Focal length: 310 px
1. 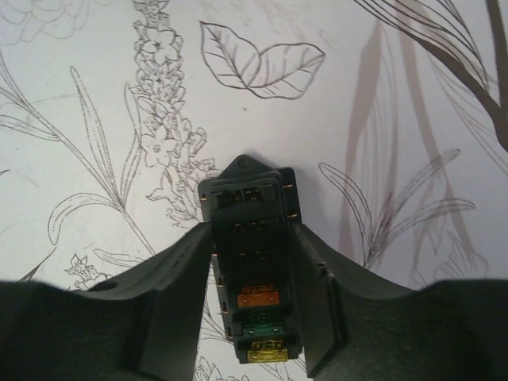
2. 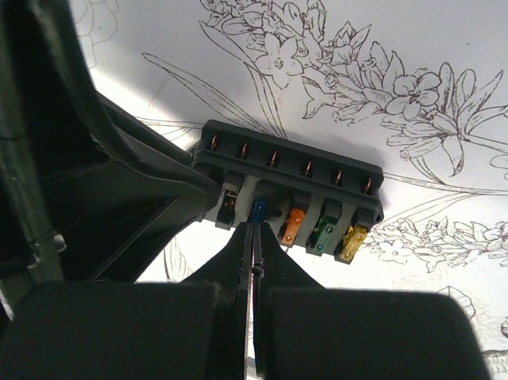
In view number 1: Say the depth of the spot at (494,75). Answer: 0.155 m
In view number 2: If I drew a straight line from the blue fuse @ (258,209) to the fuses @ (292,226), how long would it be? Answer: 0.018 m
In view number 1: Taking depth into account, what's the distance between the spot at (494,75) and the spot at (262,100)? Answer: 0.116 m
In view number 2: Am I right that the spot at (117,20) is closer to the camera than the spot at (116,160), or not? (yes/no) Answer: no
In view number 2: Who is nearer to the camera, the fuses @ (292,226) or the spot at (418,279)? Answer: the fuses @ (292,226)
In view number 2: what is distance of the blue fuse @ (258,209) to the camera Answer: 0.148 m
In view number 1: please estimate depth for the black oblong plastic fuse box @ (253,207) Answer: 0.149 m
